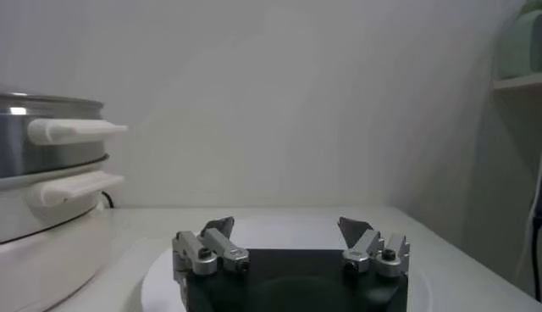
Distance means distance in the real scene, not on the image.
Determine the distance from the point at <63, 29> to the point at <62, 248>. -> approx 517 mm
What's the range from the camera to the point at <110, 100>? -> It's roughly 600 mm from the lens.
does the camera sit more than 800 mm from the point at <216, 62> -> No
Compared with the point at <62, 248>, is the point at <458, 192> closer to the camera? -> No
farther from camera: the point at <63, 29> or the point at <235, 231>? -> The point at <63, 29> is further away.
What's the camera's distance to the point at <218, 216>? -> 572 mm or so.
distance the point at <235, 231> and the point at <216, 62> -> 357 mm or so.
